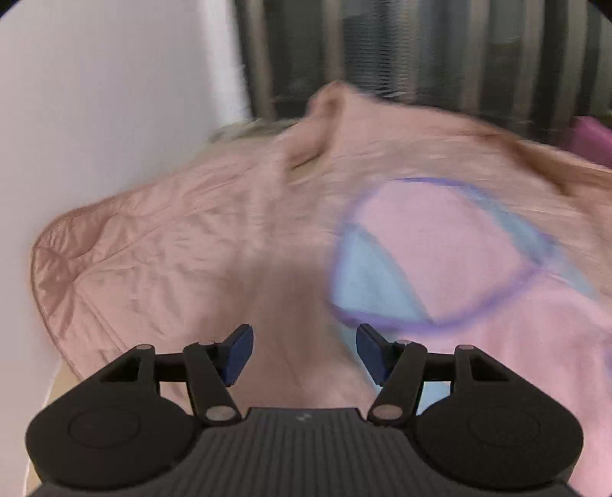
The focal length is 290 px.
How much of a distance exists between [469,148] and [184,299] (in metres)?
0.476

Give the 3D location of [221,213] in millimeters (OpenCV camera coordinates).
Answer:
(-89, -50, 296)

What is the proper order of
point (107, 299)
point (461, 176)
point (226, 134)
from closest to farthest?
point (107, 299), point (461, 176), point (226, 134)

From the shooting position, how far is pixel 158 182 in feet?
1.098

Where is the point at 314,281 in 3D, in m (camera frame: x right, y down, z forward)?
(0.008, 0.017, 0.230)

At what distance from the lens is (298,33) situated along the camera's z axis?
0.401 meters

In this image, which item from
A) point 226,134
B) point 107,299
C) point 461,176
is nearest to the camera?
point 107,299

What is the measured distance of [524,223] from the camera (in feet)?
0.900

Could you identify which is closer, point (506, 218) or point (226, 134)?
point (506, 218)

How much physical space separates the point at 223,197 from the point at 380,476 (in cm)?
31.7

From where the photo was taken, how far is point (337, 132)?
38.4cm

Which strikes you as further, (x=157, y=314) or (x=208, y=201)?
(x=208, y=201)

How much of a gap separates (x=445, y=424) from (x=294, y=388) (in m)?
0.130

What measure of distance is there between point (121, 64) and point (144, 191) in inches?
7.10

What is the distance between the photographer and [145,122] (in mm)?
329

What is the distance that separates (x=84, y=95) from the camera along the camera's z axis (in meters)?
0.200

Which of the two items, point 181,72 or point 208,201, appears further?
point 181,72

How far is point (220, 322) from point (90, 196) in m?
0.215

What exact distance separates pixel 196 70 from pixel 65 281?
0.451 metres

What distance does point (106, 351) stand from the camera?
19.0 centimetres

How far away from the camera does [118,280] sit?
0.779 ft

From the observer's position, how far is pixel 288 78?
1.561 feet

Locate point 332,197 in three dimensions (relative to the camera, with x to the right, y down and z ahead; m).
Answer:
(0.032, -0.070, 0.315)
